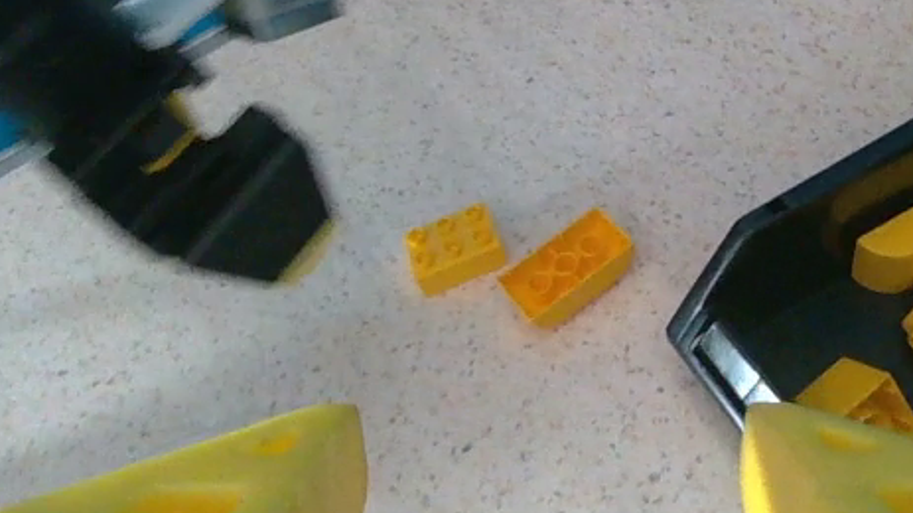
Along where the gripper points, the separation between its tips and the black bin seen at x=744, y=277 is 19.5cm.
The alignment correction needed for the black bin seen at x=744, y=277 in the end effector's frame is 8.2cm to the right and 11.3cm down.
